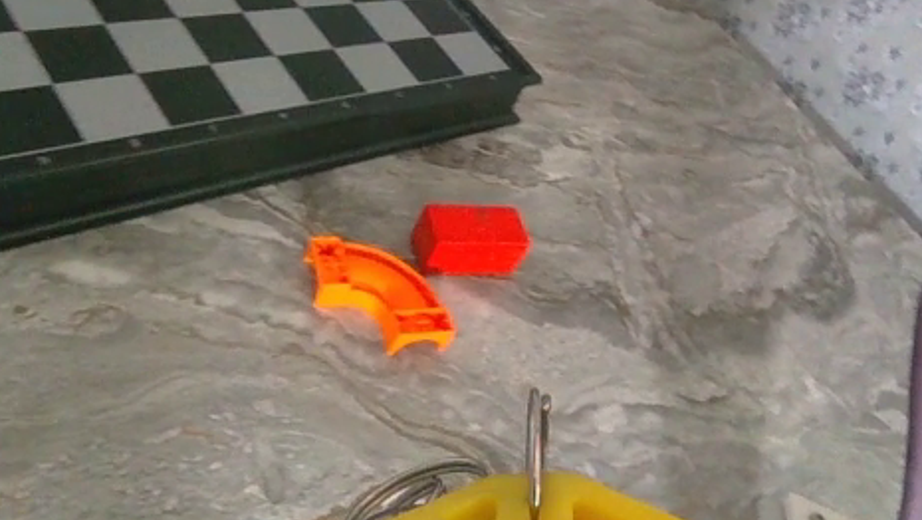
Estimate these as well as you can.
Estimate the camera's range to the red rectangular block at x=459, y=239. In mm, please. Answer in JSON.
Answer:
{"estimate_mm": 432}
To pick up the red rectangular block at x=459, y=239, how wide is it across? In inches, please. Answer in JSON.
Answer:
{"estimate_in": 1.6}
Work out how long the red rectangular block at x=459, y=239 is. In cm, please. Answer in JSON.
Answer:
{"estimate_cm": 6.6}
